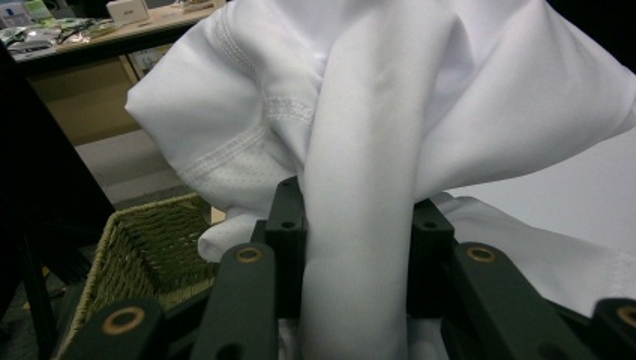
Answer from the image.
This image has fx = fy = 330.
camera range gap the point at [50, 32] over the point at [347, 123]: 56.5 inches
the point at [50, 32] → the point at [329, 162] length: 80.0 inches
the point at [489, 24] depth (from camera): 3.6 inches
the point at [354, 54] distance from viewpoint: 3.3 inches
the point at [309, 101] depth (from camera): 3.6 inches
depth at the point at [314, 98]: 3.6 inches
distance the point at [309, 101] to the point at [489, 24]: 2.2 inches
the point at [329, 162] depth estimate: 3.2 inches
